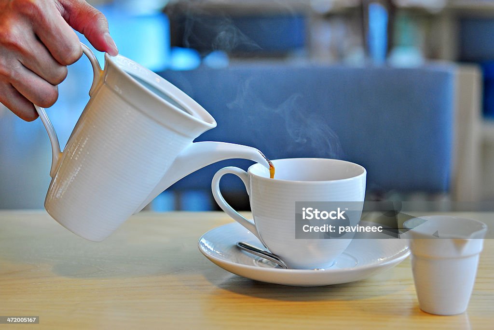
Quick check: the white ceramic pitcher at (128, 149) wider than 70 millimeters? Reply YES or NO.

YES

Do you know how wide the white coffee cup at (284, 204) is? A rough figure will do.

approximately 77 millimeters

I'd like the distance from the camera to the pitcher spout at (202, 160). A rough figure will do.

approximately 554 millimeters

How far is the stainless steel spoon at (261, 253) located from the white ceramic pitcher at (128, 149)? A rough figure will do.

approximately 128 millimeters

